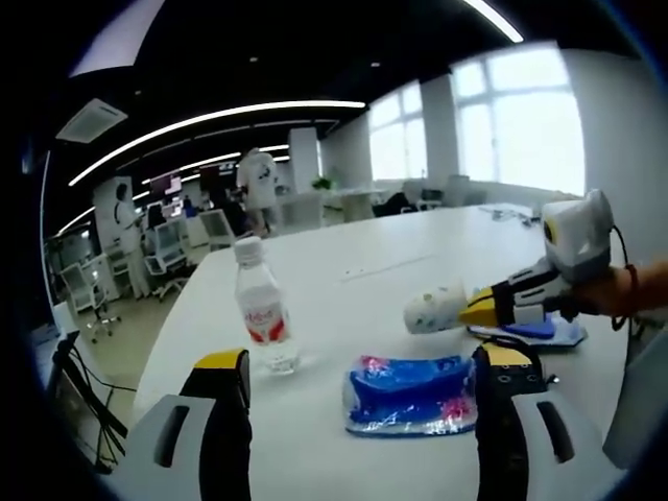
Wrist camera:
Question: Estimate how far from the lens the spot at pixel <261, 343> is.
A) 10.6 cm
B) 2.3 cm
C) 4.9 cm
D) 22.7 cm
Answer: D) 22.7 cm

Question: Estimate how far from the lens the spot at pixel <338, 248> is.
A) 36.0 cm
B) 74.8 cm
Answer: B) 74.8 cm

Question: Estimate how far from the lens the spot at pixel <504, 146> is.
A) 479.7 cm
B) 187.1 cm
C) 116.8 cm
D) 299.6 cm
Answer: B) 187.1 cm

